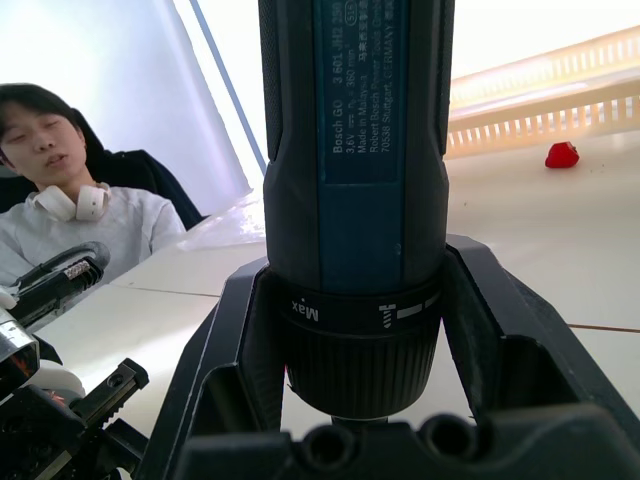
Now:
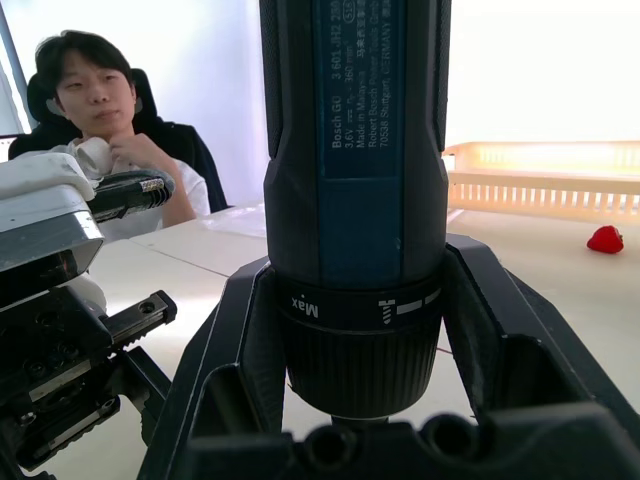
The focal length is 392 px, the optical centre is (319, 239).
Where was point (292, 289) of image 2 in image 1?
on the gripper
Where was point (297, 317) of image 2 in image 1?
on the gripper
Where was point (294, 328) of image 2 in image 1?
on the gripper
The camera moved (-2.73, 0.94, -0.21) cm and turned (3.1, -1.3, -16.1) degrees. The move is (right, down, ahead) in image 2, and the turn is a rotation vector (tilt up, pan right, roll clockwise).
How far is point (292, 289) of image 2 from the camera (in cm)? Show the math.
Match in image 1: it moves with the camera, so can't triangulate
Depth ~ 7.8 cm
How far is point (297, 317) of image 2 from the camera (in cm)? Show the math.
Match in image 1: it moves with the camera, so can't triangulate
Depth ~ 7.9 cm
